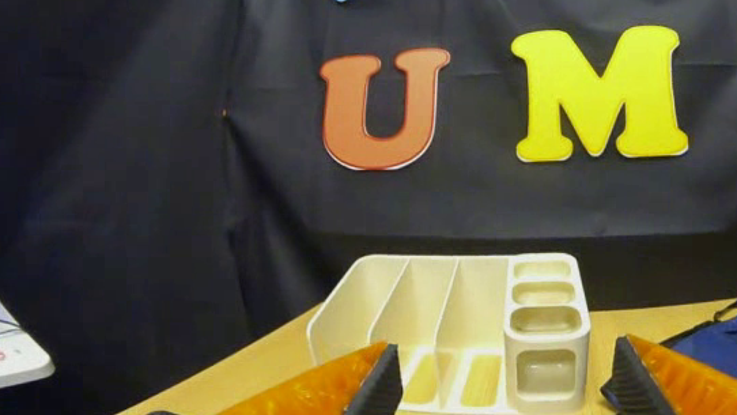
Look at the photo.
[INFO] point x=503, y=15 camera range: 76.7 cm
[INFO] point x=486, y=309 vs point x=385, y=249 closest: point x=486, y=309
[INFO] distance camera to point x=733, y=110: 56.4 cm
[INFO] d(point x=503, y=15, point x=486, y=309): 64.8 cm
[INFO] farthest of point x=253, y=406 and point x=543, y=112: point x=543, y=112
[INFO] point x=426, y=45 depth estimate: 85.2 cm
[INFO] spatial distance point x=385, y=249 to point x=543, y=112: 45.8 cm
